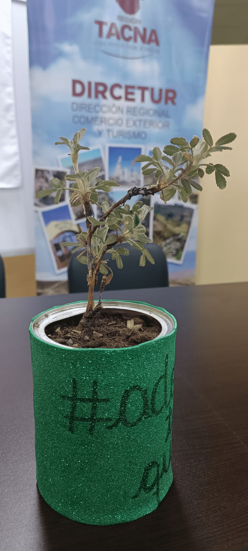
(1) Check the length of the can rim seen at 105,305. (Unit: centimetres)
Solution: Approximately 10.3 cm.
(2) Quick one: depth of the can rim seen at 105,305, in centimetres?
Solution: Somewhere near 42.6 cm.
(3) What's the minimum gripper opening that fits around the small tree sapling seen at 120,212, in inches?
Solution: 5.3 in wide.
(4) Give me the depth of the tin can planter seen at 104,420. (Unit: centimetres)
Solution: I'd say 34.6 cm.
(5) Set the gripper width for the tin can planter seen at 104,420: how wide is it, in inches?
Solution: 3.4 in, roughly.
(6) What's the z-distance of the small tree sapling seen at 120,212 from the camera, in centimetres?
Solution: That's 36.8 cm.
